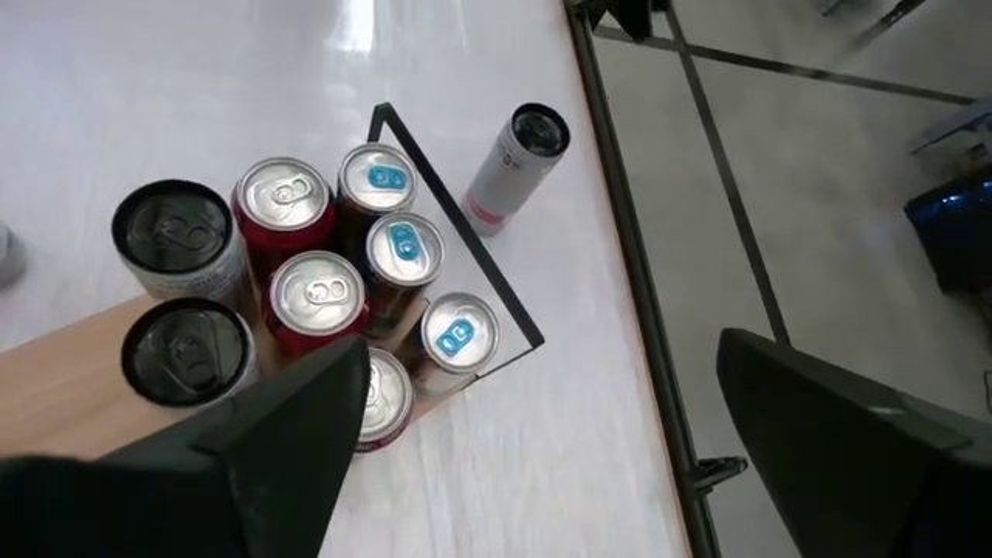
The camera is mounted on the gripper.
[request] The white canned beverage seen at (188, 349) or the red can seen at (284, 196) — which is the hand nearer to? Return JSON.
[reply] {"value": "white canned beverage"}
